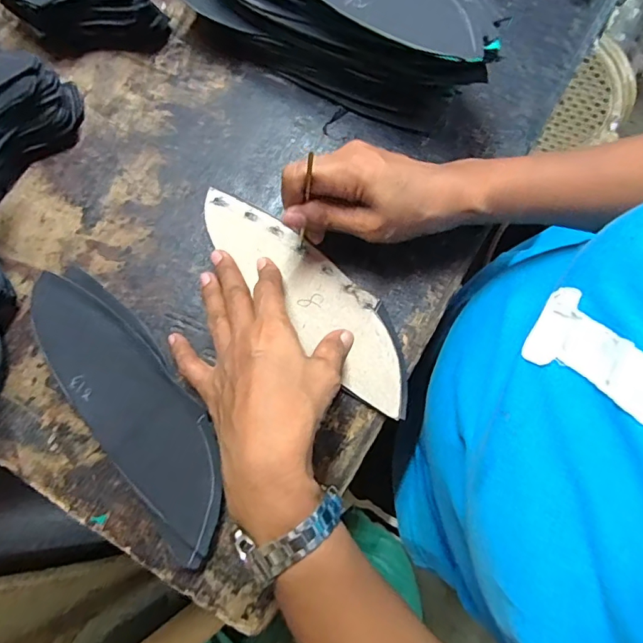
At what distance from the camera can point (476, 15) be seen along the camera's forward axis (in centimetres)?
30.4

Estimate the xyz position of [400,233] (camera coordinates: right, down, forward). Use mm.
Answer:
(52, -59, 312)

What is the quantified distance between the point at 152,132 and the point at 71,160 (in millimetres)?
69

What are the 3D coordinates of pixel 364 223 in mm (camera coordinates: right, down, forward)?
(28, -64, 308)

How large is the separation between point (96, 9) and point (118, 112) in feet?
0.250

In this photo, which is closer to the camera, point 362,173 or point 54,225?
point 362,173

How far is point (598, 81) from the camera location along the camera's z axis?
0.745 meters

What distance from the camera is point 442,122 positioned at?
38.2 centimetres

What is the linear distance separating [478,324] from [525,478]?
155 mm

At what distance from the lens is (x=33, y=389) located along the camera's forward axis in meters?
0.358

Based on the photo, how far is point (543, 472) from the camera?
216mm

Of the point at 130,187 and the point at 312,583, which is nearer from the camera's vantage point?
the point at 312,583

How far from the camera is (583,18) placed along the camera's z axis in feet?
1.327

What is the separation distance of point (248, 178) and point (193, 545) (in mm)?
271

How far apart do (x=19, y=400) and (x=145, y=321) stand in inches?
4.17

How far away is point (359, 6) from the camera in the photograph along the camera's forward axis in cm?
31.2

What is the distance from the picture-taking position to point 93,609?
61.6 centimetres

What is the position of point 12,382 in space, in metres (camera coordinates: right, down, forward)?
(-0.228, 0.044, 0.362)

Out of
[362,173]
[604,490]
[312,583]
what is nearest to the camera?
[604,490]

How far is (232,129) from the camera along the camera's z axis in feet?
1.290

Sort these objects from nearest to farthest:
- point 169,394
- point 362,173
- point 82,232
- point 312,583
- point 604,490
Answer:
point 604,490 → point 312,583 → point 362,173 → point 169,394 → point 82,232

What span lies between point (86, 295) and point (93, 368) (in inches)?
2.15

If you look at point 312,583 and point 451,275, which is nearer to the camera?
point 312,583
